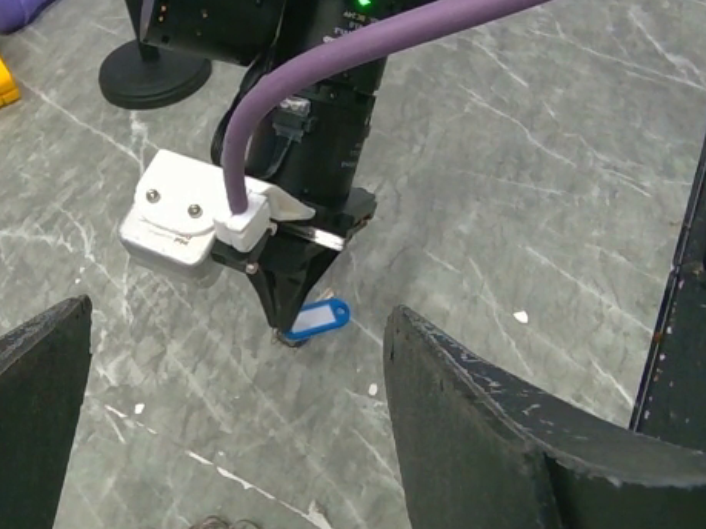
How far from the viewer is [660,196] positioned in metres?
0.50

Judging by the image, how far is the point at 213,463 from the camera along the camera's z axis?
37.6 cm

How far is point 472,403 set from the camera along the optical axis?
9.3 centimetres

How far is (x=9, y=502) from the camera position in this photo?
0.10 metres

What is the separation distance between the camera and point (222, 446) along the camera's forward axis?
1.255ft

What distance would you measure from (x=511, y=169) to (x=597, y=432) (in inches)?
17.94

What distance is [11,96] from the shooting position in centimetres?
60.2

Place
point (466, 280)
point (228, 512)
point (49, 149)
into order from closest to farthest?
point (228, 512), point (466, 280), point (49, 149)

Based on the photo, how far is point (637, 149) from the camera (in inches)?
20.95

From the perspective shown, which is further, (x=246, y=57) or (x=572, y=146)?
(x=572, y=146)

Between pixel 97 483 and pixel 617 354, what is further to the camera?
pixel 617 354

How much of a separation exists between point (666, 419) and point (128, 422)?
306 millimetres

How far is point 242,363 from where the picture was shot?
1.369 feet

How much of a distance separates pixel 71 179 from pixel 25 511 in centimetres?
48.1

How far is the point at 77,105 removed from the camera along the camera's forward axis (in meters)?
0.60

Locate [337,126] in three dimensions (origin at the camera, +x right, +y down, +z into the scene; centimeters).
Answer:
(-0.8, -6.6, 32.0)

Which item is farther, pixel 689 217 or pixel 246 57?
pixel 689 217

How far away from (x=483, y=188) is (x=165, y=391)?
0.27 m

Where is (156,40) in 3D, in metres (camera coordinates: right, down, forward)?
(-0.090, -0.102, 0.289)

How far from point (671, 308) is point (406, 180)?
0.20 m

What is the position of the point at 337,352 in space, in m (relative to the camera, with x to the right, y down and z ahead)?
(-0.011, 0.055, 0.422)

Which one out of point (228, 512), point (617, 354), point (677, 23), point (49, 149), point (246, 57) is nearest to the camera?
point (246, 57)

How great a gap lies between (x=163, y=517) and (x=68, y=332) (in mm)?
267
